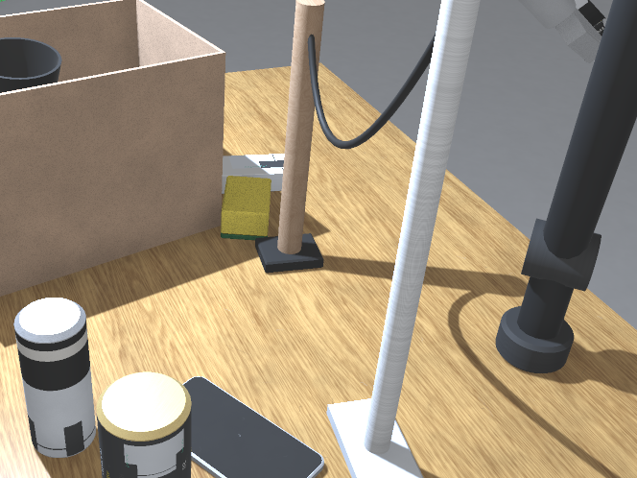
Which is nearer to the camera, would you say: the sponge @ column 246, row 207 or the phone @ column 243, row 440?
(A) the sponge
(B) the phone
B
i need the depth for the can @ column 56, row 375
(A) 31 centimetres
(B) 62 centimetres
B
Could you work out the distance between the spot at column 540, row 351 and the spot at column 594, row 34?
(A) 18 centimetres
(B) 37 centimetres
B
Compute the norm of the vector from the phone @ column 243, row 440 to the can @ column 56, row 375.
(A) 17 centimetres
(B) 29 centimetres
A
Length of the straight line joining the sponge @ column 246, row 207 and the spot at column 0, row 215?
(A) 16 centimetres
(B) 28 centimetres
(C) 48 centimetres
B
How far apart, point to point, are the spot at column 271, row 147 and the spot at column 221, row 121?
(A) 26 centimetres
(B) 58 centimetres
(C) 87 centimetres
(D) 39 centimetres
A
